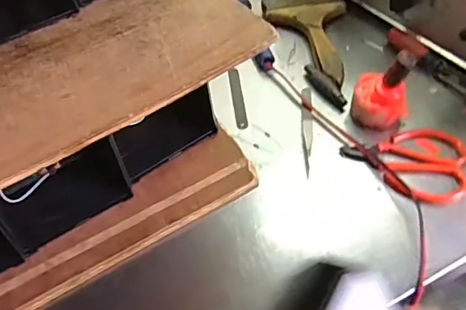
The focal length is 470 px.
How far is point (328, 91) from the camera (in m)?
0.490
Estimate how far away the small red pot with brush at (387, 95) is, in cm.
43.6
